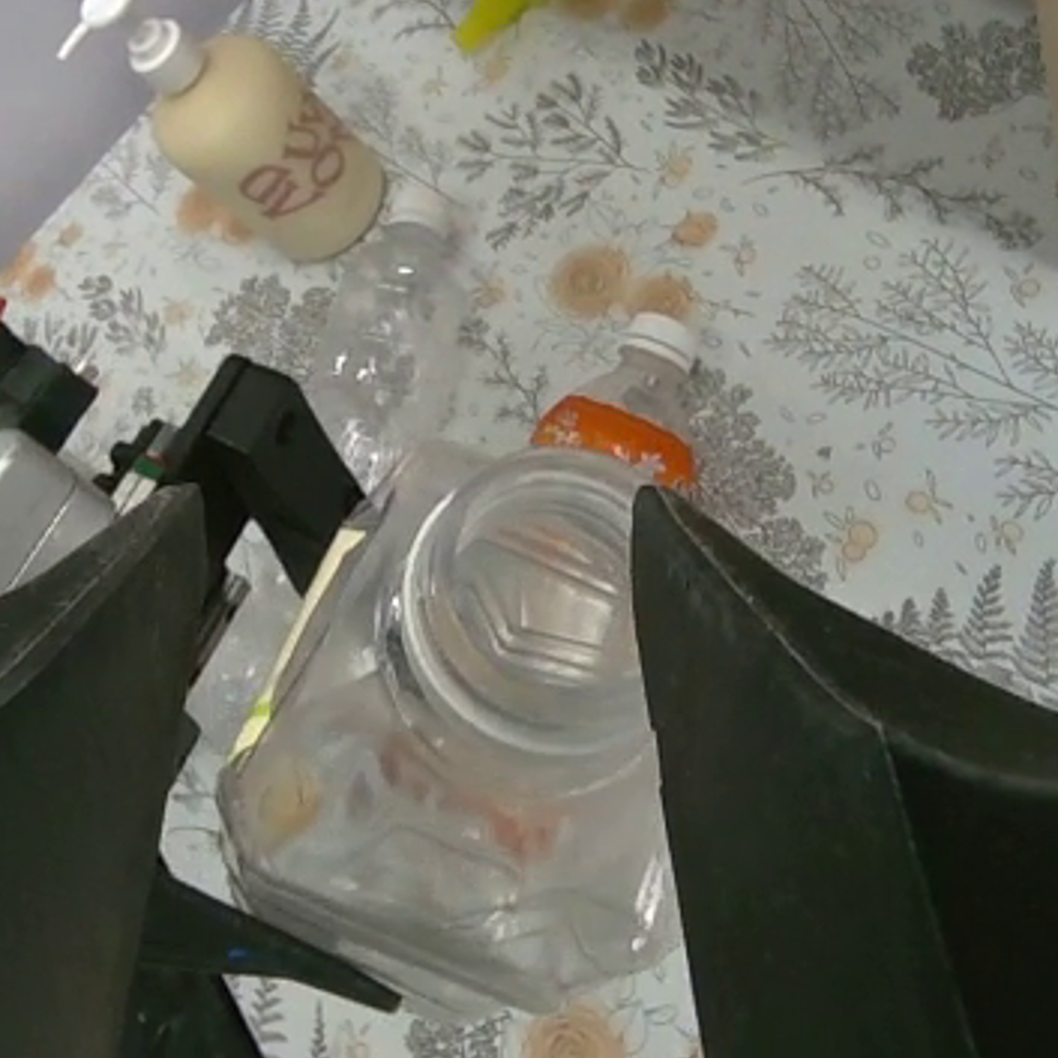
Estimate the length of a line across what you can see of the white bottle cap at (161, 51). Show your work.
Actual span ~ 3.4 cm
Endpoints: (139, 29), (192, 82)
Span in the image = sqrt((192 - 139)**2 + (82 - 29)**2) = 75 px
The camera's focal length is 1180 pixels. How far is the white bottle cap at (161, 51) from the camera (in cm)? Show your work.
Distance = focal length * actual span / span in the image = 1180 * 3.4 / 75 = 53.5 cm
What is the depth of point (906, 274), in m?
0.49
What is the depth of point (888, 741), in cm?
6.9
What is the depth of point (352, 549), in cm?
21.2
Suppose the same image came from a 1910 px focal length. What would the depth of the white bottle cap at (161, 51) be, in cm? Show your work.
Distance = focal length * actual span / span in the image = 1910 * 3.4 / 75 = 86.6 cm
